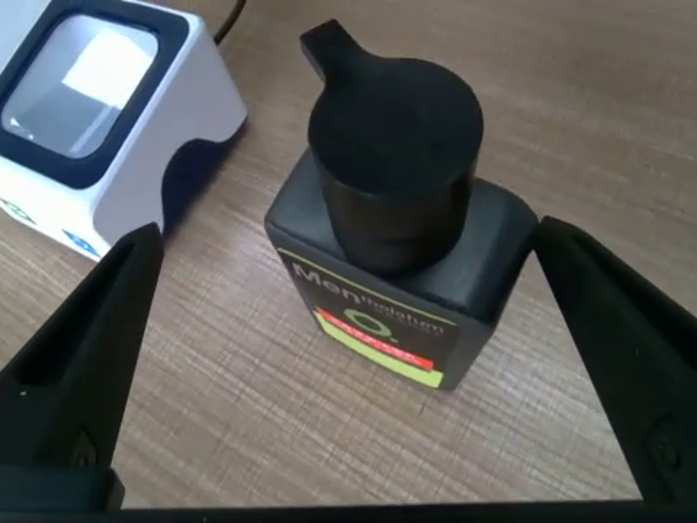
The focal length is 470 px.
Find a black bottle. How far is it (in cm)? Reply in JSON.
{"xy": [400, 234], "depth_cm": 9.6}
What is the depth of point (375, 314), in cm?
13.8
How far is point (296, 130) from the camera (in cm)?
27.2
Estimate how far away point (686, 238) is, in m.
0.21
